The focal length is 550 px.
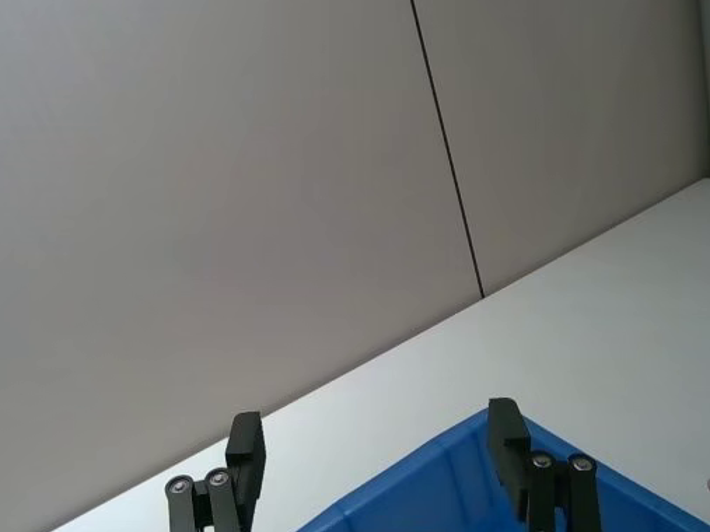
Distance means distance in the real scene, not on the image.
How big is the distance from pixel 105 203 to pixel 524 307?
43.6 cm

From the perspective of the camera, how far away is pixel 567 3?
633 millimetres

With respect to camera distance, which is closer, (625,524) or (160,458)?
(625,524)

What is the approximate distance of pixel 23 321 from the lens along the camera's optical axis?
43.4cm

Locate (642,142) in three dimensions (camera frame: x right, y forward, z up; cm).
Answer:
(38.7, 73.8, 16.7)

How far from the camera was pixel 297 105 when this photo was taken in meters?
0.51

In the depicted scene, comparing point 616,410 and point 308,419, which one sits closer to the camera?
point 616,410

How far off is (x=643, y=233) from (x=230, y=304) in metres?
0.53

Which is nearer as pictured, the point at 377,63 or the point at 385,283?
the point at 377,63

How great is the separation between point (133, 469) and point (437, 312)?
34.8 centimetres

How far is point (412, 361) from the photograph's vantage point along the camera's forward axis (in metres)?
0.57

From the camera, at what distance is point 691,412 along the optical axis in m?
0.41

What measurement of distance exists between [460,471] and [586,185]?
1.592 ft

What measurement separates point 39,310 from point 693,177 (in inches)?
33.41

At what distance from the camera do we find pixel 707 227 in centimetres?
66.8

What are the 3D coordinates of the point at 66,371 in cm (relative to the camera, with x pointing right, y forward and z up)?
(-24.0, 45.7, -8.8)

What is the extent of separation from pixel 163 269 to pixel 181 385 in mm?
110

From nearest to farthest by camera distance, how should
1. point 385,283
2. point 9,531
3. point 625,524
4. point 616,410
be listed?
1. point 625,524
2. point 616,410
3. point 9,531
4. point 385,283

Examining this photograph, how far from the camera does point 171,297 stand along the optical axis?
48.7 centimetres

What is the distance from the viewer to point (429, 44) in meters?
0.56

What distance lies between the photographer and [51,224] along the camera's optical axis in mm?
431

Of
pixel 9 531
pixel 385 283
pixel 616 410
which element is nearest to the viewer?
pixel 616 410

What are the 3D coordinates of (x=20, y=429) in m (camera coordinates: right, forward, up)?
(-0.273, 0.448, -0.133)
